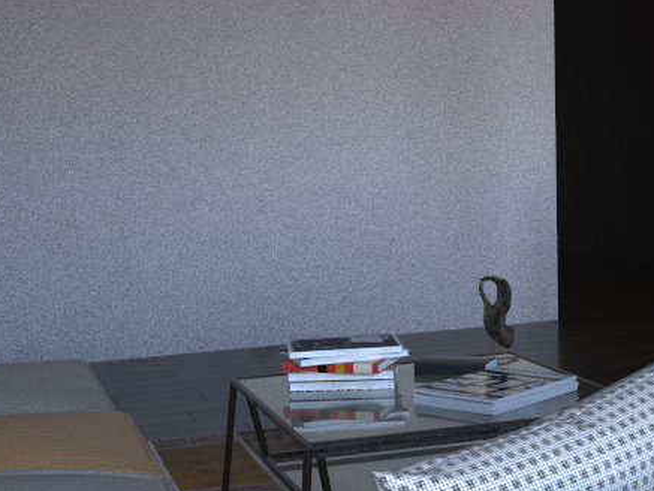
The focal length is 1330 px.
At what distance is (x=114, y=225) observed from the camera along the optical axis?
6.03m

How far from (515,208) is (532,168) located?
0.21 m

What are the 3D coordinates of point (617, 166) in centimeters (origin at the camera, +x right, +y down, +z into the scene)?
(198, -53, 918)

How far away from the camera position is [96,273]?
603 centimetres

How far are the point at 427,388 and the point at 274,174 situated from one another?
11.2 ft

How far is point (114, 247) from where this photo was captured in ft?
19.8

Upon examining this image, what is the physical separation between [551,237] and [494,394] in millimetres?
3889

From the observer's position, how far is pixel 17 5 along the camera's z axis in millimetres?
5860

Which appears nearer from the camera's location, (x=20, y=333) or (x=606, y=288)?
(x=20, y=333)

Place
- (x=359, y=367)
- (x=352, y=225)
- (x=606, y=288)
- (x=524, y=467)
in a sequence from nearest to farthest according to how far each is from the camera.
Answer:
(x=524, y=467) → (x=359, y=367) → (x=352, y=225) → (x=606, y=288)

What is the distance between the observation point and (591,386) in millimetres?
2983

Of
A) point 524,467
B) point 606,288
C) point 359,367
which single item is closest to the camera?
point 524,467

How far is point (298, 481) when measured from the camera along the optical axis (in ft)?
10.1

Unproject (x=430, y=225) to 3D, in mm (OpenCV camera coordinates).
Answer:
(496, -93, 6425)

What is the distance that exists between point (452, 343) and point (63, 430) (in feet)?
11.3

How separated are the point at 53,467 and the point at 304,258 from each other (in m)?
3.79

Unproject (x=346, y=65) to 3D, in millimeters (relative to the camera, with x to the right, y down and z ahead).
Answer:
(89, -827, 6261)

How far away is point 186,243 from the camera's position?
20.1 feet

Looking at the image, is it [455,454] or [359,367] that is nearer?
[455,454]

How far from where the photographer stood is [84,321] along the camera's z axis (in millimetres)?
6027

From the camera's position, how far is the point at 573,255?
9626mm

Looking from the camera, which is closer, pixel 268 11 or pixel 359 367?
pixel 359 367

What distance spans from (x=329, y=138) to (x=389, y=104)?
1.09ft
